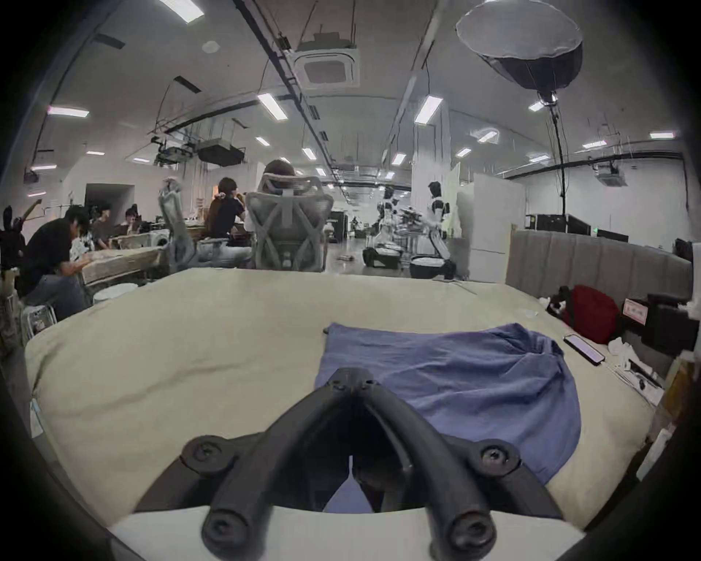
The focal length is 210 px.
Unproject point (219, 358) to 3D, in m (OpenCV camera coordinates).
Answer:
(-0.251, 0.148, 0.330)

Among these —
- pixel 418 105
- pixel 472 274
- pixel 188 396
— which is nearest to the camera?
pixel 188 396

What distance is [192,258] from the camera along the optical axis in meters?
1.348

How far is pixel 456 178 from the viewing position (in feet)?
10.679

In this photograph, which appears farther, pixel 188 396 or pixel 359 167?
pixel 359 167

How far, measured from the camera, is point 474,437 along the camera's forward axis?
0.618 ft

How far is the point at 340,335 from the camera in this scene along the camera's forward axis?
448 millimetres

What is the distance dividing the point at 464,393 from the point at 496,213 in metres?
3.347

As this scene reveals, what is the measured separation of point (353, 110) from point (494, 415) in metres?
7.199

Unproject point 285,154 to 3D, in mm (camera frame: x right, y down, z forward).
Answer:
(-2377, -4594, 6410)

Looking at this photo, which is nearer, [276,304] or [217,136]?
[276,304]

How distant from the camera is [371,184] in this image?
22.965ft

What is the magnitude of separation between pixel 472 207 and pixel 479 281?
117.4 cm

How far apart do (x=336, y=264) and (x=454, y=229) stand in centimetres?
228.8

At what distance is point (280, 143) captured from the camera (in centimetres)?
605.2

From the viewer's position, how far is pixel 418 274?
2.997 meters

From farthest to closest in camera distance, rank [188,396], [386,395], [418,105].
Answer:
[418,105] > [188,396] > [386,395]

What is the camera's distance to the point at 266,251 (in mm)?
1237

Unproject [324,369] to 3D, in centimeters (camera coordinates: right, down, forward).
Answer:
(-4.8, 15.4, 34.1)

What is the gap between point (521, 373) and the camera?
284 mm

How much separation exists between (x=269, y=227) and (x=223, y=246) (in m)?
0.670

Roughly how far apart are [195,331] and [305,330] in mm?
276

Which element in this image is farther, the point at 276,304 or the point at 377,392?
the point at 276,304
